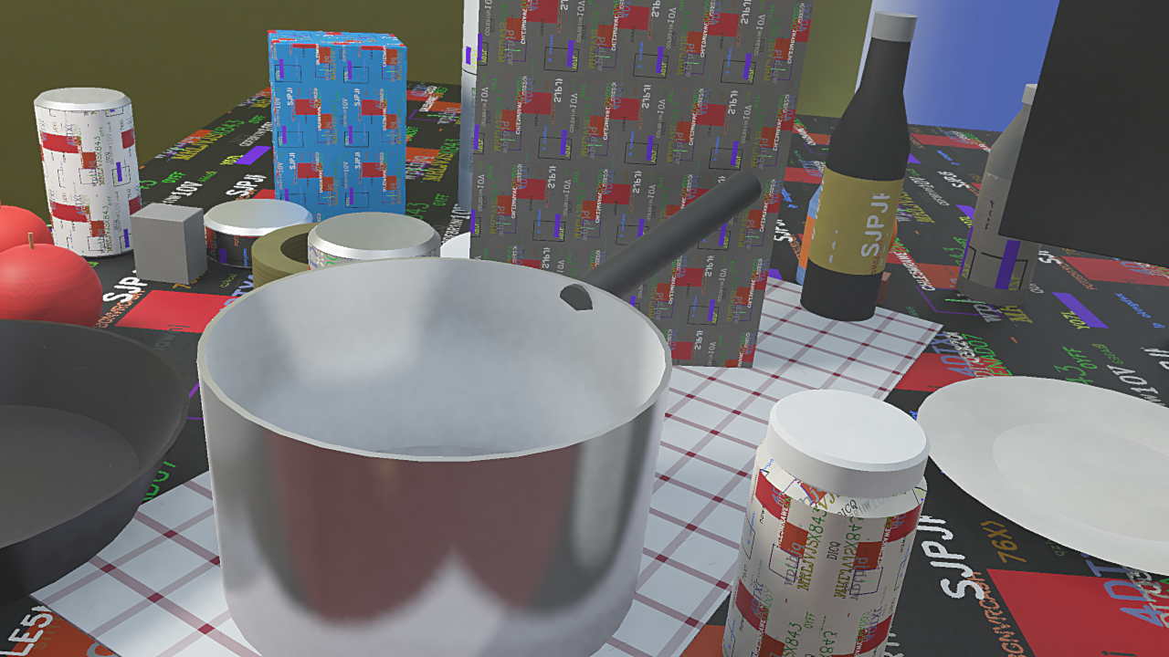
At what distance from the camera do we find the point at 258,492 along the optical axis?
37.1 cm

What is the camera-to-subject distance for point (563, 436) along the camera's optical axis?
54.1cm

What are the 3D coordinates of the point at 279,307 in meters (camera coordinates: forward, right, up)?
(0.480, -0.146, 0.010)

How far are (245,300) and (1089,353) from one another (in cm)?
63.4

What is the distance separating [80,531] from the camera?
0.426 metres

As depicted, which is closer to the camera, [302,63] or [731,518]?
[731,518]

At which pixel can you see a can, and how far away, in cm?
[246,226], 77.7 cm

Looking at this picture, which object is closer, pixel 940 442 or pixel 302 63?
pixel 940 442

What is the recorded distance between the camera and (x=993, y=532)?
540 mm

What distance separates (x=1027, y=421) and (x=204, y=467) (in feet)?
1.662

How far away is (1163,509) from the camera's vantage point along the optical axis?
56.8cm

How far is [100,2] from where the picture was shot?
2665mm

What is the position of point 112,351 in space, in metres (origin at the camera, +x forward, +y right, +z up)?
(0.562, -0.265, -0.013)

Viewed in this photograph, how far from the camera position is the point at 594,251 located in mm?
652

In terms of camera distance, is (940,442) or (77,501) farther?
(940,442)

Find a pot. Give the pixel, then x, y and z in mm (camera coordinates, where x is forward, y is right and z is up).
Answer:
[441,391], at (551, -79, -34)

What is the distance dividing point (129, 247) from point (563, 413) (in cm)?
44.6

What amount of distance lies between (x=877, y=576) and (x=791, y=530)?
37mm

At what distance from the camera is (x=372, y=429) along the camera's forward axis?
1.793 feet
